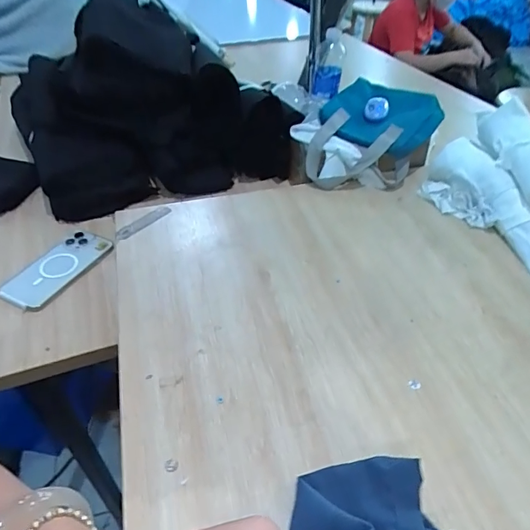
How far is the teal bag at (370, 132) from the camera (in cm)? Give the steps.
Edges: (291, 128), (438, 127)
Physical size ≈ 26.8 cm
Size in pixels = sqrt((438 - 291)^2 + (128 - 127)^2) = 147 px
Focal length ≈ 430 px
Distance = focal length * physical size / size in pixels = 430 * 26.8 / 147 = 78.4 cm
